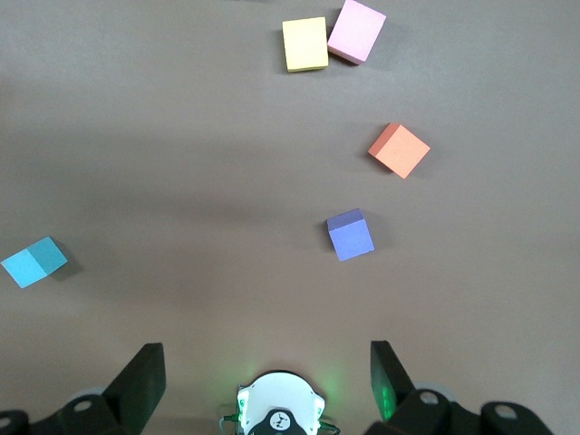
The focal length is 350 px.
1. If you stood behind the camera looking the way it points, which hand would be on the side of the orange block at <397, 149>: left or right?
right
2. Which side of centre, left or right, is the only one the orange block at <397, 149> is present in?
right
